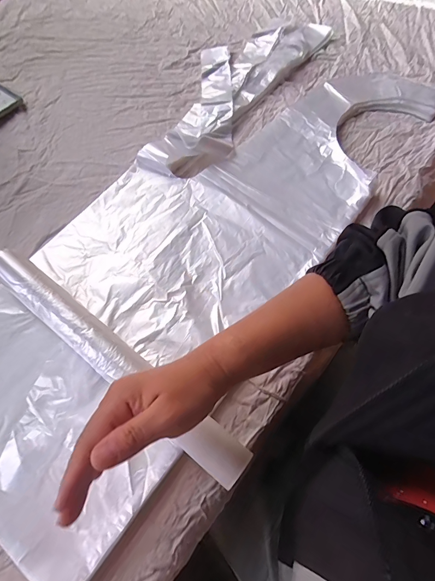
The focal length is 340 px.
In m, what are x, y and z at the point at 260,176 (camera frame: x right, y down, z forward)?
(0.063, -0.165, 0.492)

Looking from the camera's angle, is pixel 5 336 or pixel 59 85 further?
pixel 59 85

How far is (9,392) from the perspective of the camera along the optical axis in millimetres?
385

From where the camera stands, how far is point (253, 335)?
26.9 centimetres

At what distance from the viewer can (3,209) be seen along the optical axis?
0.504 m

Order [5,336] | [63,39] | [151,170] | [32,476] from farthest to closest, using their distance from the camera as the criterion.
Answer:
[63,39], [151,170], [5,336], [32,476]

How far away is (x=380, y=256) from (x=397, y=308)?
3.23 inches

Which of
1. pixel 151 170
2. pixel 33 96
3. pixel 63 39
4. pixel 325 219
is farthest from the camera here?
pixel 63 39

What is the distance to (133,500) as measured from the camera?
32.9 centimetres

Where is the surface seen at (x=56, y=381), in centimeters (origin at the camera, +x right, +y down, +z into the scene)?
(-18.0, 10.2, 38.4)

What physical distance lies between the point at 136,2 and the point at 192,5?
0.121 meters

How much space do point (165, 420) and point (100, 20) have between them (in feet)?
2.687

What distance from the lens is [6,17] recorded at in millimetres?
723

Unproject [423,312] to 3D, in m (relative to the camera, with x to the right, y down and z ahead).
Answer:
(0.119, 0.013, 0.193)

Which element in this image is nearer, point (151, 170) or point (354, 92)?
point (151, 170)

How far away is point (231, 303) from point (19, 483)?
287 millimetres

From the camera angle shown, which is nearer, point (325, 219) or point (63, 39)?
point (325, 219)

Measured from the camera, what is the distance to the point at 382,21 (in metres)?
0.632

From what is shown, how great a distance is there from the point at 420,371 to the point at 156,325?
0.960 ft

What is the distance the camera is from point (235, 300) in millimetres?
419

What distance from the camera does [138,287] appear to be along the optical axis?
430 mm

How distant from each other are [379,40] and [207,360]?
689 mm

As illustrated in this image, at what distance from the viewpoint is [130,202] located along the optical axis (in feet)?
1.595
